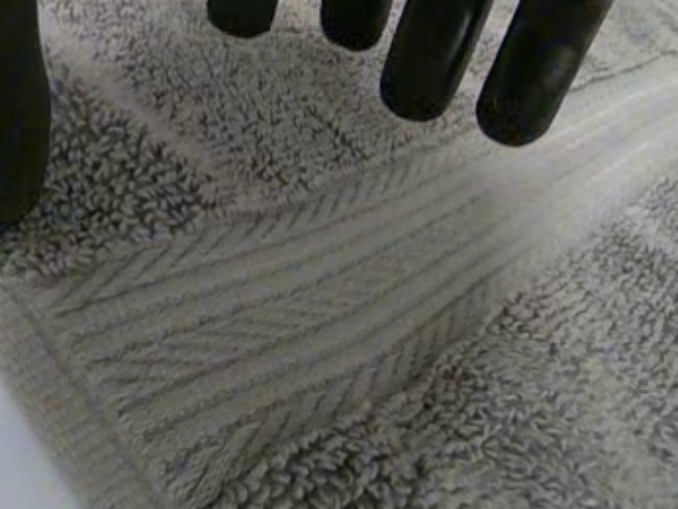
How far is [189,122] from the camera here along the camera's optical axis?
0.439ft

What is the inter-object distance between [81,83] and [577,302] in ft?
0.319

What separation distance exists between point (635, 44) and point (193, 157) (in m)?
0.211

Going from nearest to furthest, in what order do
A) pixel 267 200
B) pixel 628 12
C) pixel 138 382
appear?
pixel 138 382 → pixel 267 200 → pixel 628 12

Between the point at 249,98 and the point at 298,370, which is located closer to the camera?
the point at 298,370

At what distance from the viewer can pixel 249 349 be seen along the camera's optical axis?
0.105 metres

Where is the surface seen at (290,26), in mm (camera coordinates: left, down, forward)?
(11, -54, 178)

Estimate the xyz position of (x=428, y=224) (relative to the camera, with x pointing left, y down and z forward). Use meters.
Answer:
(-0.016, -0.006, 0.144)

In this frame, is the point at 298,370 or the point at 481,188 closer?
the point at 298,370

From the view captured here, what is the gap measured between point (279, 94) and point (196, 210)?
0.144 feet

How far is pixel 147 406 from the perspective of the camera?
0.302 ft

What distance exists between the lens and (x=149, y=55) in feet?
0.471

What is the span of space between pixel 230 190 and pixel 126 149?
0.018 metres

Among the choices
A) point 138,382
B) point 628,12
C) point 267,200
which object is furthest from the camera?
point 628,12

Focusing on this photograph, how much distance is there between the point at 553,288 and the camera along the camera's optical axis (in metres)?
0.147

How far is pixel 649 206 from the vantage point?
0.624ft

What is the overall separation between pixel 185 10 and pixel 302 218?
0.208 ft

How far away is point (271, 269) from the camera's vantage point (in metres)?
0.117

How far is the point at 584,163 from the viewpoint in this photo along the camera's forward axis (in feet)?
0.630

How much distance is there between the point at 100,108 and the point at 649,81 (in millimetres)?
197

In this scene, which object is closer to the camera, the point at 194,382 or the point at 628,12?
the point at 194,382

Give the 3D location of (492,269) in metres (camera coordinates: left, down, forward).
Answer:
(-0.027, 0.002, 0.143)

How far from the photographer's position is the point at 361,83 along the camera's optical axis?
171 mm
